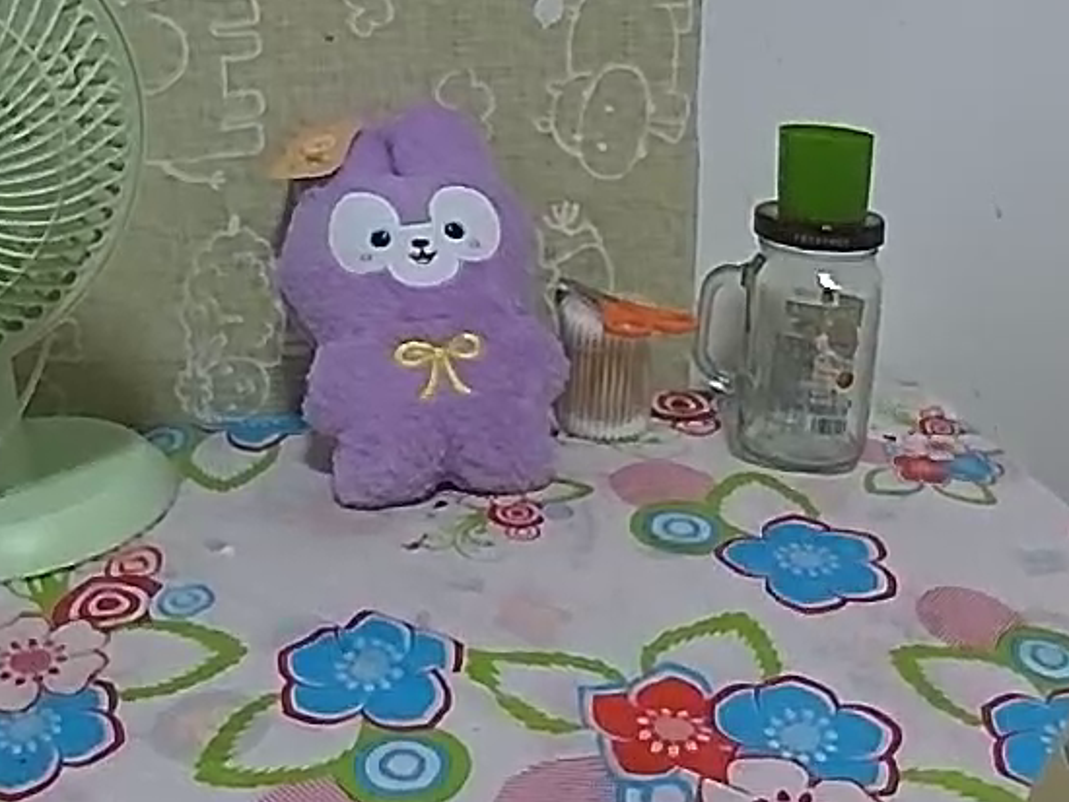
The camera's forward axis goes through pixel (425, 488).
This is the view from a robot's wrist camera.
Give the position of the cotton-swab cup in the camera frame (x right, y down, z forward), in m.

(0.092, -0.102, 0.660)

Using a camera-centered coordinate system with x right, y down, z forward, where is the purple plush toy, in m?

(-0.012, -0.115, 0.597)

